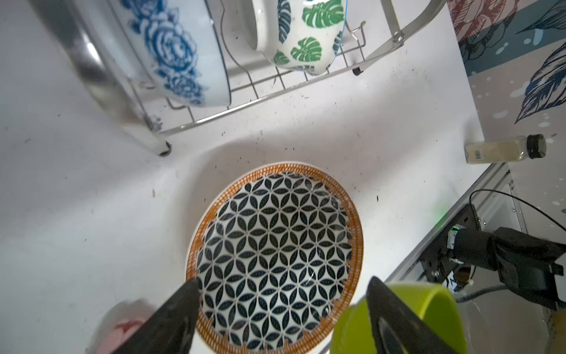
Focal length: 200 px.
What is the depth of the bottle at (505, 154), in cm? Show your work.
Physical span ≈ 4.2 cm
Edge pixels: (504, 140), (507, 162)
Span in the image = √((507 - 504)² + (162 - 140)²) = 22 px
Depth = focal length × physical span / span in the image = 200 × 4.2 / 22 = 38.2 cm
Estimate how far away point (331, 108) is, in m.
0.307
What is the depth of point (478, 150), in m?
0.433
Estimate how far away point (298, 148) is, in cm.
28.1
